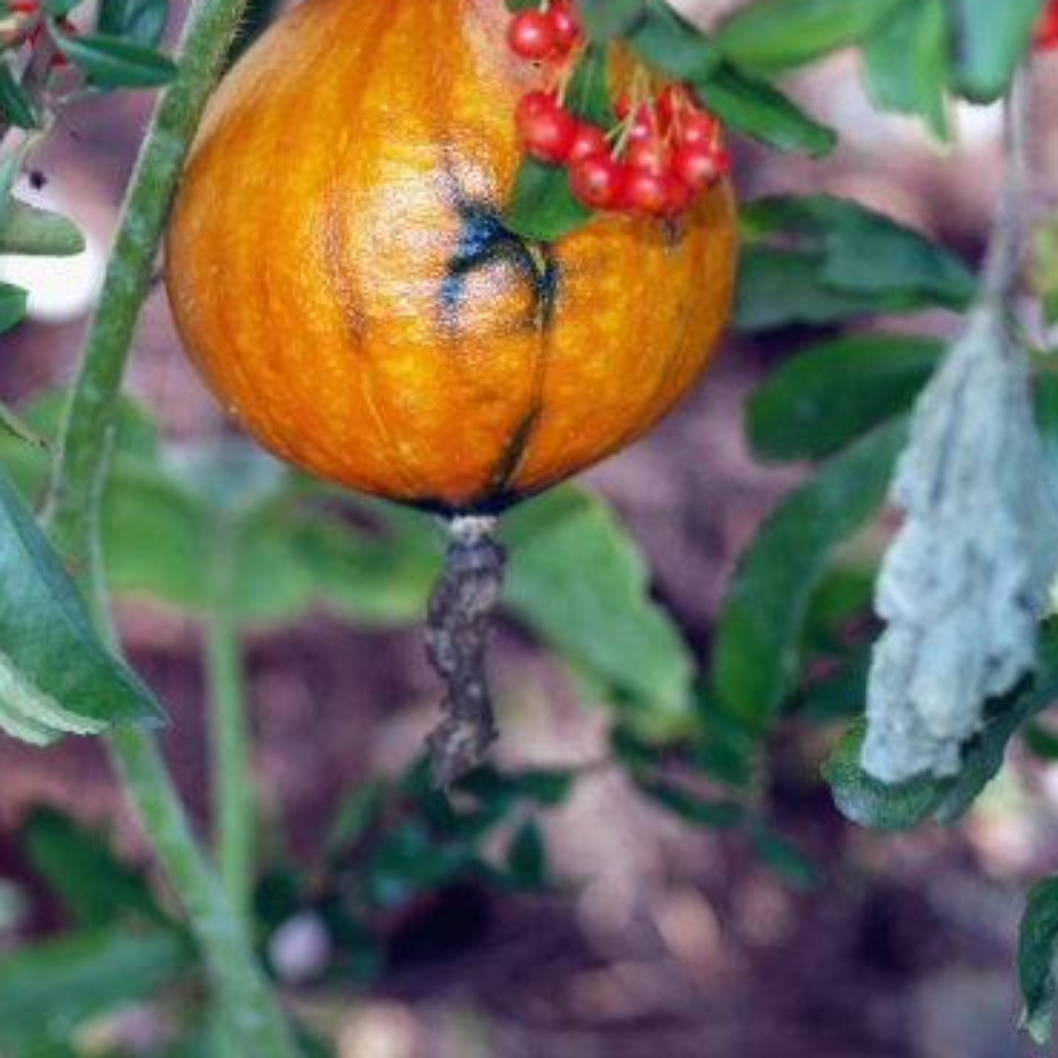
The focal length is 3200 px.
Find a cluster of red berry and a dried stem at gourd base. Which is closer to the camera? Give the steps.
Cluster of red berry: pixel (640, 130), depth ≈ 49.8 cm
Dried stem at gourd base: pixel (463, 643), depth ≈ 56.9 cm
Depths: 49.8 < 56.9
Closer: cluster of red berry
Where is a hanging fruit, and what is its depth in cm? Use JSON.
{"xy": [425, 262], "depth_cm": 51.3}
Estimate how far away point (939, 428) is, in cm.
44.4
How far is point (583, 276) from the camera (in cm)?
52.1
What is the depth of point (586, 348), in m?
0.522
